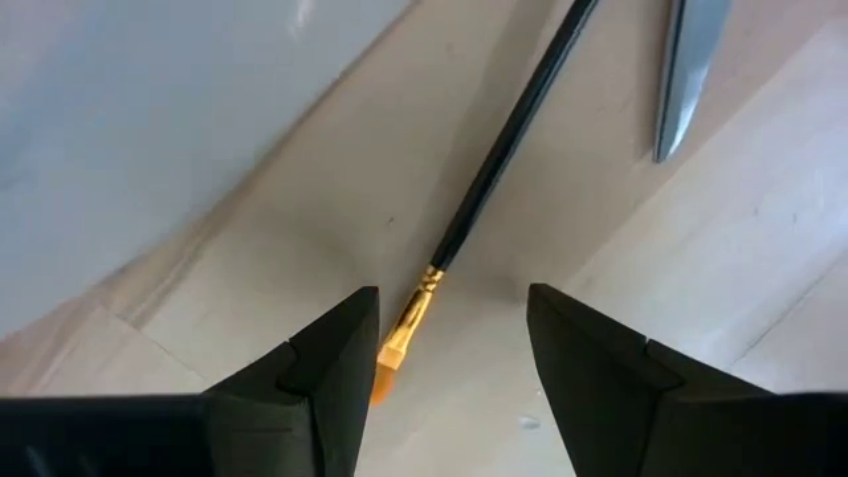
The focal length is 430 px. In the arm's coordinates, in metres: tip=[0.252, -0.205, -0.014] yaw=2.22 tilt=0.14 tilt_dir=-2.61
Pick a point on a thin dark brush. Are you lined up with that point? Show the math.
Thin dark brush: pixel (497, 158)
Spot straight below the gripper: (463, 307)
Offset right in the picture ≈ 0.007 m
Offset up in the picture ≈ 0.037 m
Picture right, in the arm's axes = (cos(yaw), sin(yaw)) = (cos(2.22), sin(2.22)) = (-0.605, 0.797)
Picture up, in the arm's axes = (-sin(yaw), cos(yaw)) = (-0.797, -0.605)
Move = offset right * picture right + offset up * picture up = 0.007 * (-0.605, 0.797) + 0.037 * (-0.797, -0.605) = (-0.034, -0.017) m
New position = tip + move = (0.252, -0.205) + (-0.034, -0.017) = (0.218, -0.222) m
Distance to move = sqrt((-0.034)^2 + (-0.017)^2) = 0.038 m
Lined up (within 0.02 m)? 0.038 >= 0.02, so no
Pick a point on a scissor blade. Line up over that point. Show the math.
Scissor blade: pixel (689, 66)
Spot straight below the gripper: (463, 307)
Offset right in the picture ≈ 0.051 m
Offset up in the picture ≈ 0.058 m
Picture right, in the arm's axes = (cos(yaw), sin(yaw)) = (cos(2.22), sin(2.22)) = (-0.605, 0.797)
Picture up, in the arm's axes = (-sin(yaw), cos(yaw)) = (-0.797, -0.605)
Move = offset right * picture right + offset up * picture up = 0.051 * (-0.605, 0.797) + 0.058 * (-0.797, -0.605) = (-0.077, 0.006) m
New position = tip + move = (0.252, -0.205) + (-0.077, 0.006) = (0.175, -0.199) m
Distance to move = sqrt((-0.077)^2 + 0.006^2) = 0.077 m
Lined up before the move (within 0.02 m)? 0.077 >= 0.02, so no
